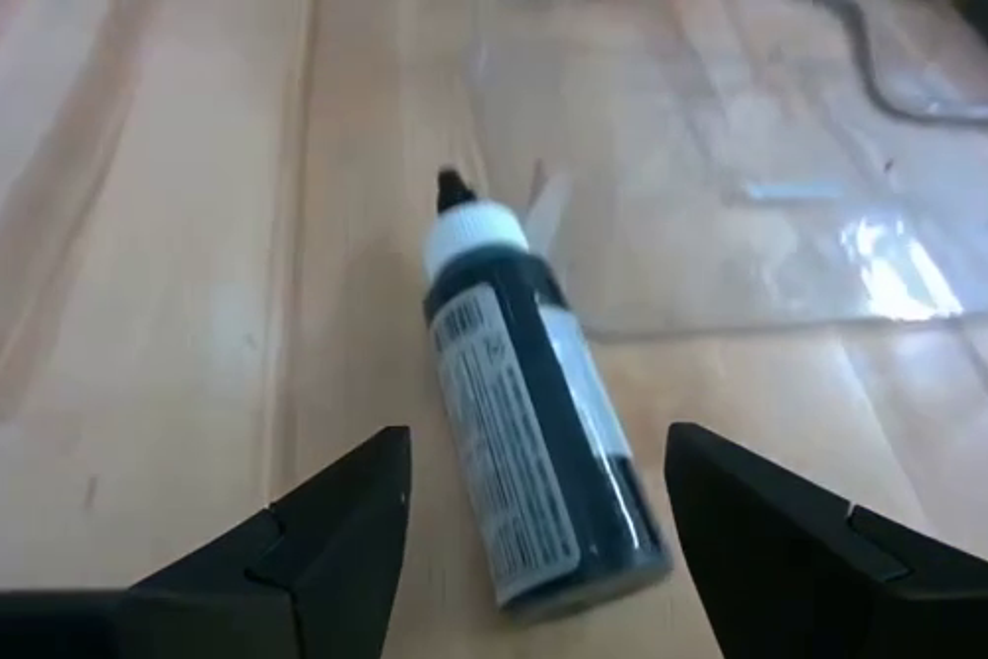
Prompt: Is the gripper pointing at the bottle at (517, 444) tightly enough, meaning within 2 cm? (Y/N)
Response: Y

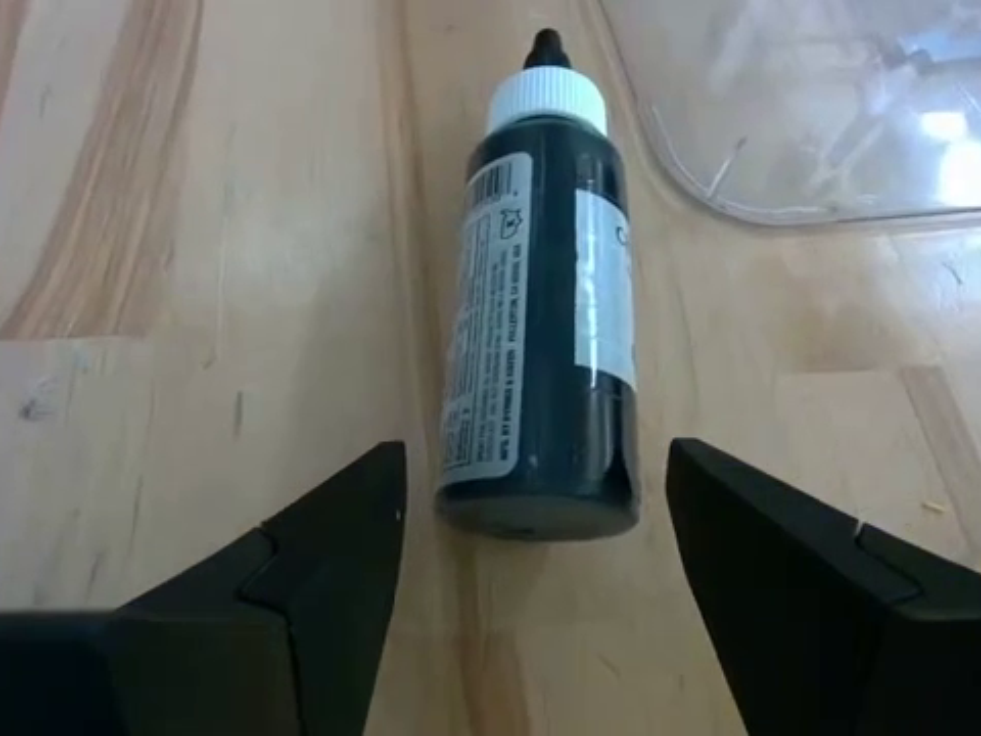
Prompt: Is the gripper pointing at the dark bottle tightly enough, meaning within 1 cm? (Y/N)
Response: N

